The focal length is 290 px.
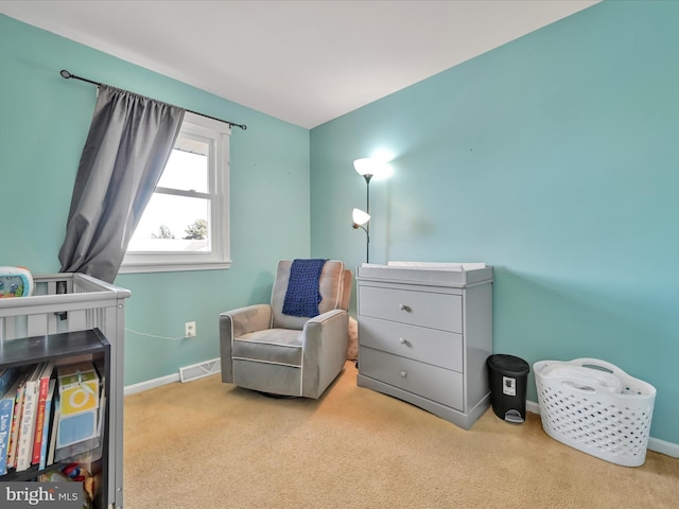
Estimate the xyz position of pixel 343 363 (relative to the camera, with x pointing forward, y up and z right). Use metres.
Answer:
(2.28, -0.84, 0.03)

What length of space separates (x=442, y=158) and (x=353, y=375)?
1820mm

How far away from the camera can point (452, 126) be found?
2.17 m

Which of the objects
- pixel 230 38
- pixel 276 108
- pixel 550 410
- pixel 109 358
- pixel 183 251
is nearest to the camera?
pixel 109 358

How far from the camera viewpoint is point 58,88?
1803mm

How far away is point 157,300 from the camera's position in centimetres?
218

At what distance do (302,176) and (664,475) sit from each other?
10.5ft

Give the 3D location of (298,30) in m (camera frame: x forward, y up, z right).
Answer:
(1.80, 1.37, -0.25)

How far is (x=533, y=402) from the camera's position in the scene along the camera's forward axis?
5.96 feet

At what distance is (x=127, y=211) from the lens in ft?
6.46

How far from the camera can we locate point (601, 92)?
159 centimetres

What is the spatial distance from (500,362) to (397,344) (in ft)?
2.06

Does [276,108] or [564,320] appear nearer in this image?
[564,320]

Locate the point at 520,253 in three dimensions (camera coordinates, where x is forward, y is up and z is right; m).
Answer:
(1.88, 0.00, 1.15)

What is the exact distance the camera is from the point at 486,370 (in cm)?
189

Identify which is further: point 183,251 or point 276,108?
point 276,108

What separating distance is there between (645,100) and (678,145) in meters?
0.28

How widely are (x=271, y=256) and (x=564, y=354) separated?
238cm

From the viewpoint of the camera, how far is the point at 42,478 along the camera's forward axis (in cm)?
94

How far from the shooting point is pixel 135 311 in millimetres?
2086

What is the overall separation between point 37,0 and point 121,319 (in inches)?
73.1

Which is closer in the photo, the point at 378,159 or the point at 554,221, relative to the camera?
the point at 554,221

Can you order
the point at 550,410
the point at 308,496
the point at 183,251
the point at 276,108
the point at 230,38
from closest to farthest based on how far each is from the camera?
the point at 308,496, the point at 550,410, the point at 230,38, the point at 183,251, the point at 276,108
